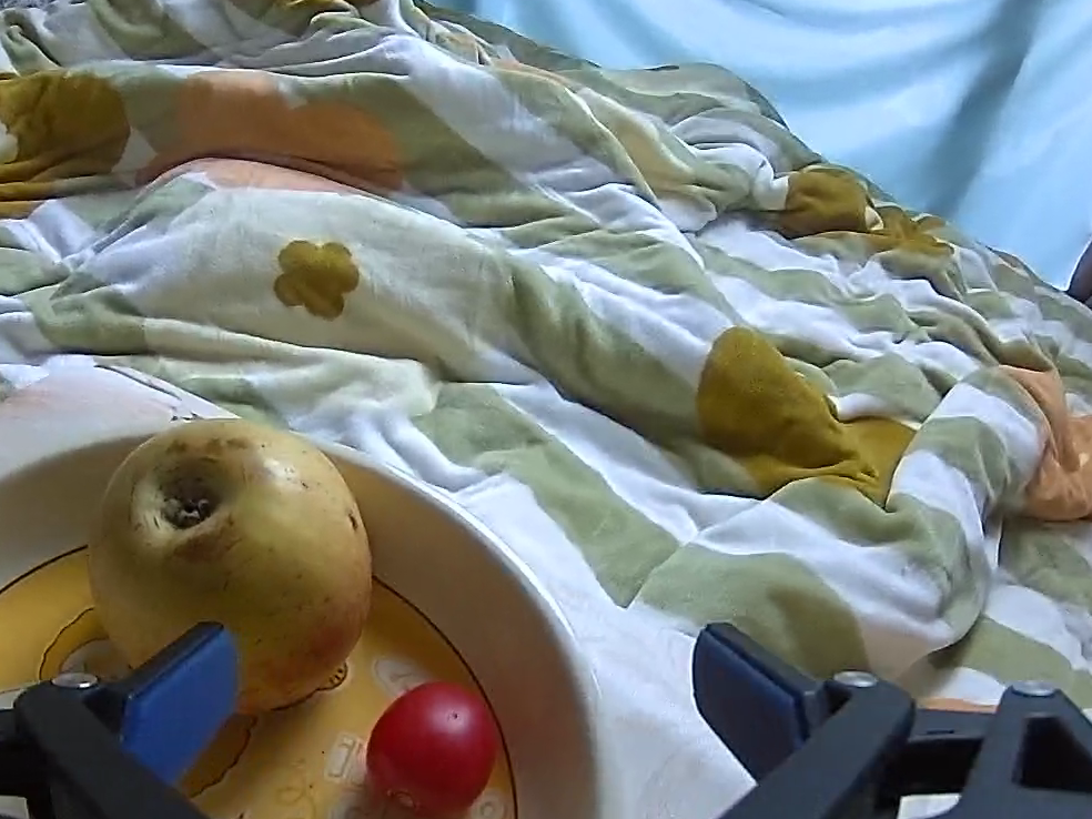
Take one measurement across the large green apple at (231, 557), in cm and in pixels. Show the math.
True size: about 6.7 cm
Edge pixels: (102, 500), (366, 616)
Size in pixels = sqrt((366 - 102)^2 + (616 - 500)^2) = 288 px
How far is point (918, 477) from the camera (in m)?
0.509
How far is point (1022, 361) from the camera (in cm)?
69.4
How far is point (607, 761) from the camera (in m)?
0.173
